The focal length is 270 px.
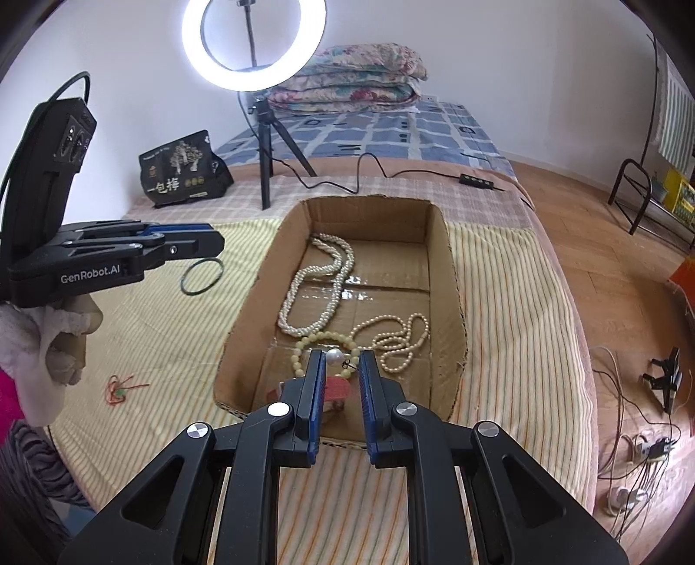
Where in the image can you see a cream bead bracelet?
(304, 348)

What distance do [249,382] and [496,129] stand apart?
5.710ft

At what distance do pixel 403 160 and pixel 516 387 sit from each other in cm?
49.2

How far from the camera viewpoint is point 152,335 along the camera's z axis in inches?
11.01

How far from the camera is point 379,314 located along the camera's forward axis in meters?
0.267

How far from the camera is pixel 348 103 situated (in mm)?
937

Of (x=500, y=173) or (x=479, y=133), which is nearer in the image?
(x=500, y=173)

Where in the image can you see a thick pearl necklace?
(317, 283)

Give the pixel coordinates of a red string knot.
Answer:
[120, 390]

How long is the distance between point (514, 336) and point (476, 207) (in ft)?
0.813

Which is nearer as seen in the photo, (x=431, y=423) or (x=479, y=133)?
(x=431, y=423)

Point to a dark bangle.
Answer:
(202,276)

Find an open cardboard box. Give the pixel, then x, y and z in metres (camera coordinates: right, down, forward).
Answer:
(452, 278), at (0.095, -0.009, 0.217)

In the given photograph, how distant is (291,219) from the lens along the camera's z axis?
30.1cm

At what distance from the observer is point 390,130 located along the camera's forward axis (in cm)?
75.1

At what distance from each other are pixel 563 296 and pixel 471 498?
0.313 metres

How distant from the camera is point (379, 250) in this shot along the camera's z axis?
0.325 metres

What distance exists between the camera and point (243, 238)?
1.254ft

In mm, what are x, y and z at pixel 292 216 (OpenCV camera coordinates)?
(-58, -84, 300)

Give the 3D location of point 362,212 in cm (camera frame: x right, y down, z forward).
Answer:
(2.5, -9.4, 31.8)

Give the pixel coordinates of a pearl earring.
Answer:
[335, 357]

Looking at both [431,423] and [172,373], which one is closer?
[431,423]

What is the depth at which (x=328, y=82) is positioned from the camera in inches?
34.35
